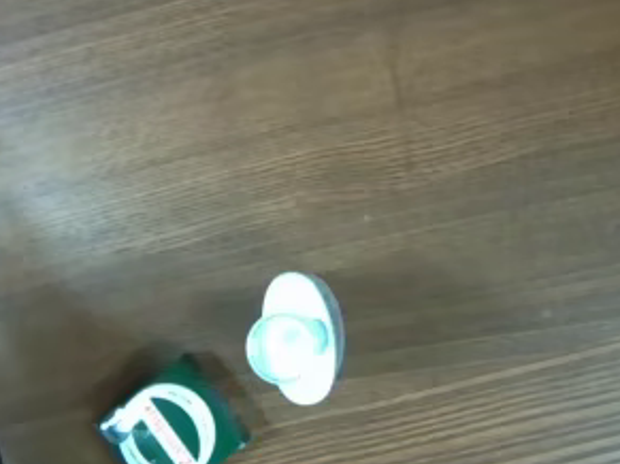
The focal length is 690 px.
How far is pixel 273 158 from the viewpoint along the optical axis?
42.5cm

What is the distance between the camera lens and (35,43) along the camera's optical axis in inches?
17.65

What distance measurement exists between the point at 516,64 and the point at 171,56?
213mm

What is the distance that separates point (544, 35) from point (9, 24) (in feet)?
1.10

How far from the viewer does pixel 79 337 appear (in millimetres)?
431

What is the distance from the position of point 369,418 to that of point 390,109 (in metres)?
0.18

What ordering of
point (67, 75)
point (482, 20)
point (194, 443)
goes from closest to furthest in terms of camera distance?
point (194, 443), point (482, 20), point (67, 75)

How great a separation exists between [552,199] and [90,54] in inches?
11.80

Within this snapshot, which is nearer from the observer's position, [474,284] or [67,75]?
[474,284]

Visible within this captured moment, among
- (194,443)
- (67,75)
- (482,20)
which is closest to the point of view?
(194,443)

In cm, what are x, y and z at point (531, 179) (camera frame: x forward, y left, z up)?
(40.5, -13.3, 3.1)

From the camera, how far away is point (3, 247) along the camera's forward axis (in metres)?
0.44

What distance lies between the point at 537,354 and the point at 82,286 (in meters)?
0.28

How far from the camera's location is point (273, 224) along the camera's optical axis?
1.383 feet

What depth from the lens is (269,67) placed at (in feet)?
1.41

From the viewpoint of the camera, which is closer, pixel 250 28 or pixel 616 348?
pixel 616 348

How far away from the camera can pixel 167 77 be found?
1.431 ft

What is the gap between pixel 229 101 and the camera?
43.1 centimetres

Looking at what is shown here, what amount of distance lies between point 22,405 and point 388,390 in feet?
0.73

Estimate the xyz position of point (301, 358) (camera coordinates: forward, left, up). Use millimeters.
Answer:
(285, 3, -52)

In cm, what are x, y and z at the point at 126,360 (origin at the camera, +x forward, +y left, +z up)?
(42.7, 11.0, -7.8)

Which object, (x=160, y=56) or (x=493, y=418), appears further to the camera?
(x=160, y=56)

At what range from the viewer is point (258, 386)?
1.364ft
